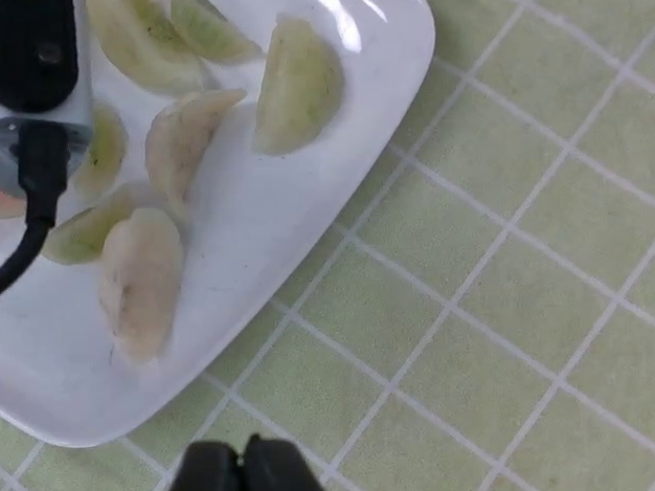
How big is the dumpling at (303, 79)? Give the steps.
True size ≈ 5.0 cm
Edge pixels: (290, 152), (313, 30)
Size in pixels = √((313 - 290)² + (152 - 30)²) = 124 px
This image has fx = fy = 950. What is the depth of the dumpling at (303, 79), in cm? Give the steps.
Depth = focal length × true size / size in pixels = 950 × 5.0 / 124 = 38.3 cm
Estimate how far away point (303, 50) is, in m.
0.379
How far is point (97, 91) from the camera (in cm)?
39.7
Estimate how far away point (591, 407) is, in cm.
35.5
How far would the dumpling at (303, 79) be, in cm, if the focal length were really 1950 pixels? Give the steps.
Depth = focal length × true size / size in pixels = 1950 × 5.0 / 124 = 78.6 cm
